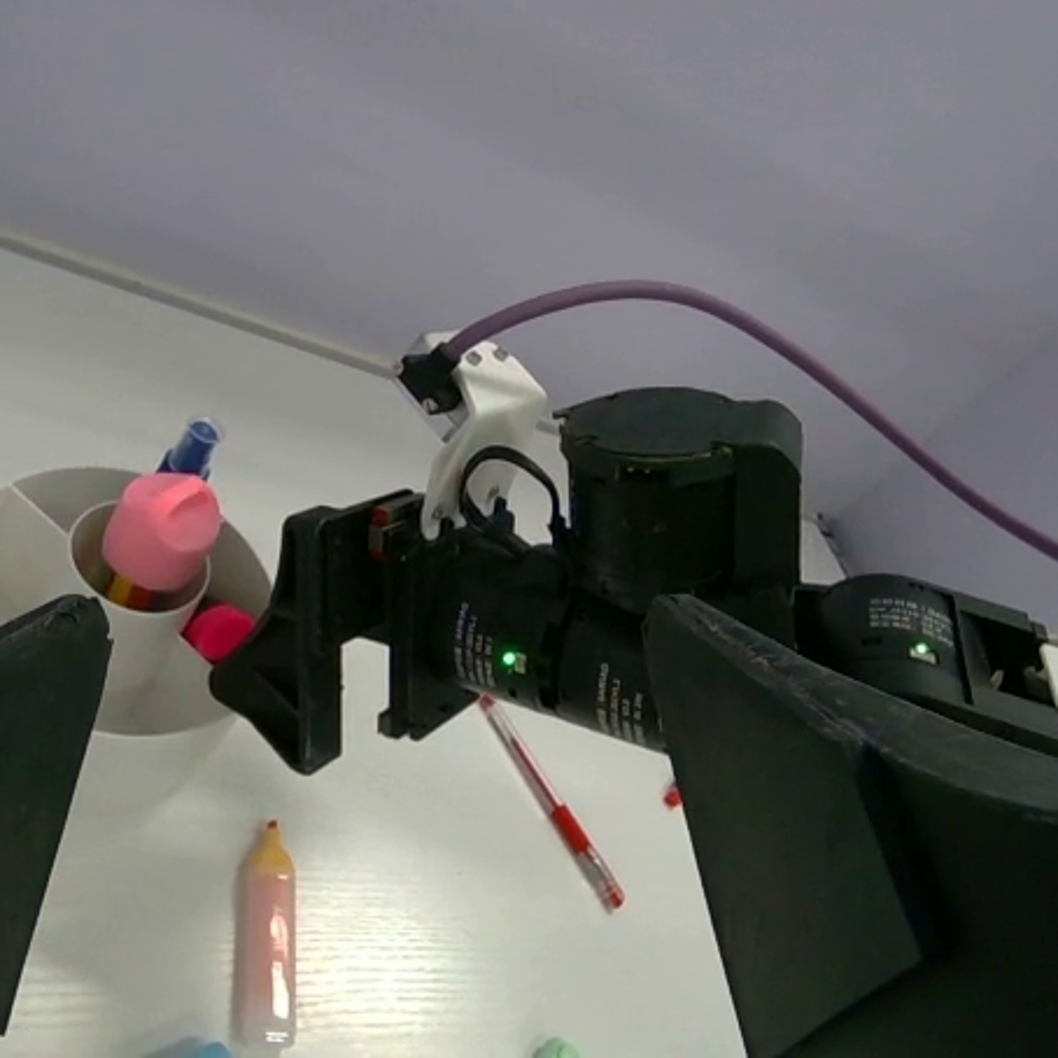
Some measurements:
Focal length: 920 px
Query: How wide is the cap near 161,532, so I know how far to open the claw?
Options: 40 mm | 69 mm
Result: 40 mm
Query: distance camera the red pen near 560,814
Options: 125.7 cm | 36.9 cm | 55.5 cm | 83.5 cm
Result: 55.5 cm
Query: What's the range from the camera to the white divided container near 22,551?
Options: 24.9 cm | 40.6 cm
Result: 40.6 cm
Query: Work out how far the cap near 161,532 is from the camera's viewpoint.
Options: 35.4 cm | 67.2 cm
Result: 35.4 cm
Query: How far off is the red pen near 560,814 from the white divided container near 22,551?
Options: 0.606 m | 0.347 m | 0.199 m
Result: 0.347 m
